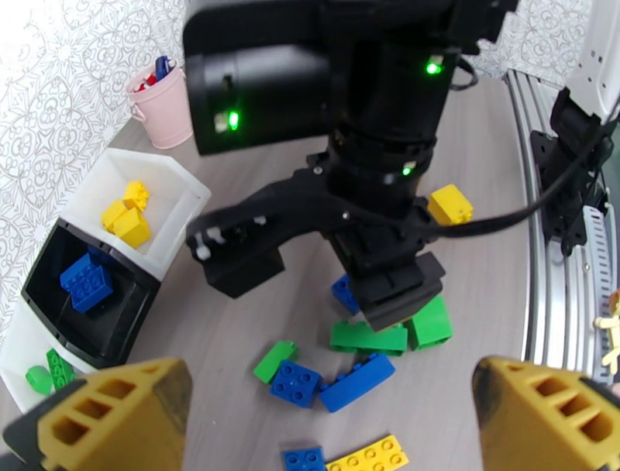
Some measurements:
Input: If I put my fingers on the left side of the yellow lego seen at column 450, row 208, from the camera's view, are they between the yellow lego seen at column 450, row 208 and the green brick seen at column 285, row 350?
Output: yes
Input: If x increases rightward in the image, is the image x of the blue brick seen at column 349, row 386 minus the image x of the yellow lego seen at column 450, row 208 positive or negative?
Output: negative
